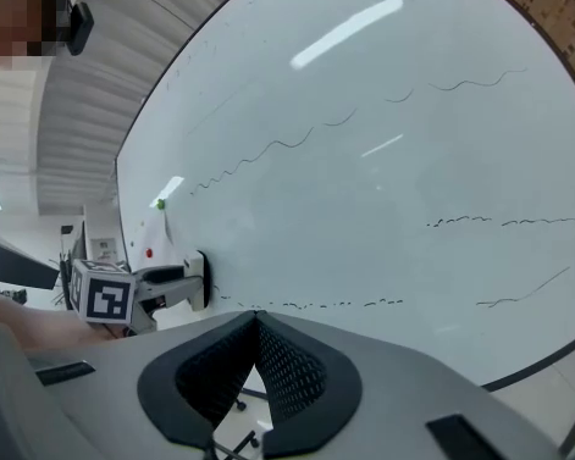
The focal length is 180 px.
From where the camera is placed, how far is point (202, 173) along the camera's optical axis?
1.075ft

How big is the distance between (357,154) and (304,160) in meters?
0.07

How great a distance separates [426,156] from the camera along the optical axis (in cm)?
17.5

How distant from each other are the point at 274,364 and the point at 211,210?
294 mm

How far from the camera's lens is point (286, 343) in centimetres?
7.7

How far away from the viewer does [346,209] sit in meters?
0.22

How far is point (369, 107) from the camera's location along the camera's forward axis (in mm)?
193

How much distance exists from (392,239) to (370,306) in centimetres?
8.6

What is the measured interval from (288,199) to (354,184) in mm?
88

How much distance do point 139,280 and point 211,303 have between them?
153 millimetres

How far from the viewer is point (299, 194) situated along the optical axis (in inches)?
9.65

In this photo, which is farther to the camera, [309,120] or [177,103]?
[177,103]

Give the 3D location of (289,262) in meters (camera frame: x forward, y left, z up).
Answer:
(0.260, -0.004, -0.046)

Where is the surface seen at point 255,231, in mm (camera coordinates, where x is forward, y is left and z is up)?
(282, 49, -2)

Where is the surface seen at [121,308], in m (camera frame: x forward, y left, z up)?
(0.166, 0.201, -0.102)

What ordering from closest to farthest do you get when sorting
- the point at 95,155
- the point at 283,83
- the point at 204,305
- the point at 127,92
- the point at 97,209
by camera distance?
1. the point at 283,83
2. the point at 204,305
3. the point at 127,92
4. the point at 95,155
5. the point at 97,209

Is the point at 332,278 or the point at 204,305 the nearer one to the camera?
the point at 332,278

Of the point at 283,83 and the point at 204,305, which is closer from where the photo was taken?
the point at 283,83

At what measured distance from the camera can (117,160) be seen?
1.983 feet

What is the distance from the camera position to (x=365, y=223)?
21.3cm

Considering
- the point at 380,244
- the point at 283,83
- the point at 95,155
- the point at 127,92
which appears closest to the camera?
the point at 380,244

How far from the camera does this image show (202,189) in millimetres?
330

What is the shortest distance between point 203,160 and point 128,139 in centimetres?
55.7
